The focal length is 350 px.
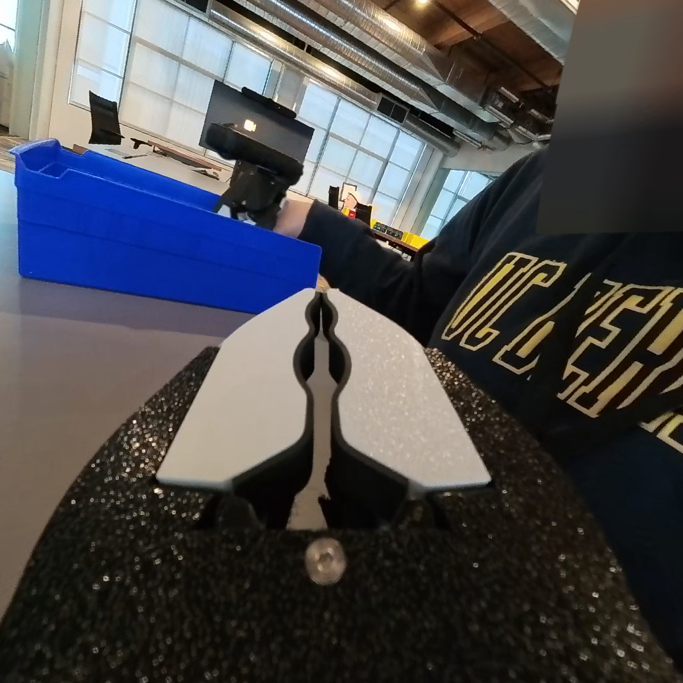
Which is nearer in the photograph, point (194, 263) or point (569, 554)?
point (569, 554)

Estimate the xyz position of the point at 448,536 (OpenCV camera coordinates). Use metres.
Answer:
(0.016, 0.029, 0.056)

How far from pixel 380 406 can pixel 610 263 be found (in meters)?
0.224

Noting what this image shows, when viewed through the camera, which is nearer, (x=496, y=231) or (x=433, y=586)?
(x=433, y=586)

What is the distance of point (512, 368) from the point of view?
0.245 meters

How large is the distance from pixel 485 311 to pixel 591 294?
0.074 m

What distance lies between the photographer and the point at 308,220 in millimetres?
471

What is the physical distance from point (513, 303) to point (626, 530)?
15.2cm

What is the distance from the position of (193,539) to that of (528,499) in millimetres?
56

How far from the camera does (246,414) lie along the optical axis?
0.251ft

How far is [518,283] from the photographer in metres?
0.277

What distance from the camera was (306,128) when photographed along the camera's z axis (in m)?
4.638

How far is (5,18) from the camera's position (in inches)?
145.95

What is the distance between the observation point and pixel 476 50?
3981 millimetres

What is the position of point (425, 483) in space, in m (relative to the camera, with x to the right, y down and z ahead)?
(0.015, 0.025, 0.067)

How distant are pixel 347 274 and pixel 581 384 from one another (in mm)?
333

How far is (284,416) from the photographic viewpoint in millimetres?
77

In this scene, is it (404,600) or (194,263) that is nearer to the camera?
(404,600)

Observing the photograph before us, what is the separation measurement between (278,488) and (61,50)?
6.827 m

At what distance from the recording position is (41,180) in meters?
0.252

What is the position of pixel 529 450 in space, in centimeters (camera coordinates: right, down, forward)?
(3.7, 2.1, 7.4)
